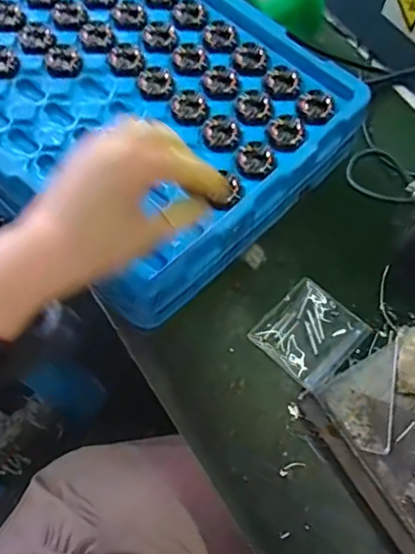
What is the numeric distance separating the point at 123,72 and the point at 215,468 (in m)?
0.345

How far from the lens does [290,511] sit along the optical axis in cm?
35.0

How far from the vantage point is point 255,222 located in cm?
40.1

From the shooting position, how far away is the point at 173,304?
38.0 cm

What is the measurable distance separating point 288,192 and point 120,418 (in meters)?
0.810

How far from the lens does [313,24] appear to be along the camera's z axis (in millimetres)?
536

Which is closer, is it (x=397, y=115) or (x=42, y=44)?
(x=42, y=44)

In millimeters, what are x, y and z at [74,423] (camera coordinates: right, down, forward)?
(-290, 323, 1020)

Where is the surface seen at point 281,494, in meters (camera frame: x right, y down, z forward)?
(0.057, 0.168, 0.355)

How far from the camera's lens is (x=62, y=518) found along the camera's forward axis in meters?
0.453

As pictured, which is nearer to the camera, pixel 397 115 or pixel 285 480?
pixel 285 480

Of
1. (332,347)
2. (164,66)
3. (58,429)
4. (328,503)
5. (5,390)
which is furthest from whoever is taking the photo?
(58,429)

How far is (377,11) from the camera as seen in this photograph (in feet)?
1.729

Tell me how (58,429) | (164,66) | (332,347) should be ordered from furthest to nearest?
(58,429) → (164,66) → (332,347)

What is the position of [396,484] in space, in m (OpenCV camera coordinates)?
(0.126, 0.139, 0.312)

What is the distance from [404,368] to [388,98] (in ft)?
1.012

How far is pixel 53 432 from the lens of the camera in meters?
0.993

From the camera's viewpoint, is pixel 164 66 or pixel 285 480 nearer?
pixel 285 480

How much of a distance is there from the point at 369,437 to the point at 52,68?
1.315 feet

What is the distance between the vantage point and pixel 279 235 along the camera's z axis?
0.453 meters

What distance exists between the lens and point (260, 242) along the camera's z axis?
453mm

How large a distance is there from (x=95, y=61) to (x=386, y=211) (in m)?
0.287
